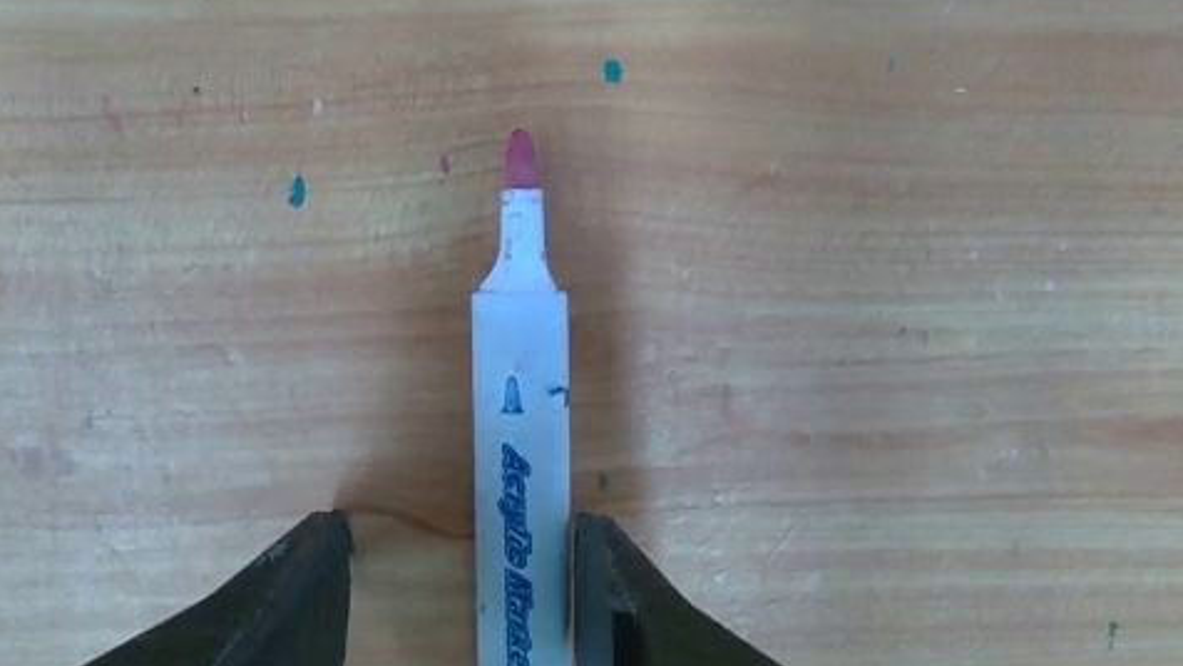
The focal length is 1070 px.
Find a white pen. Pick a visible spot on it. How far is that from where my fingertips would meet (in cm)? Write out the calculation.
Where the fingertips would meet: at (459, 544), depth ≈ 14.9 cm
White pen: at (515, 309), depth ≈ 13.8 cm
Forward = object depth - fingertip depth = 13.8 - 14.9 = -1.1 cm
Right of the fingertips ≈ 0.8 cm
Down from the fingertips ≈ -3.2 cm
Straight-line distance = √(forward² + right² + down²) = √((-1.1)² + 0.8² + (-3.2)²) = 3.5 cm
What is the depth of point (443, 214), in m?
0.146
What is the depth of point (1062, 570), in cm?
15.7
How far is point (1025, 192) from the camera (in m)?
0.148
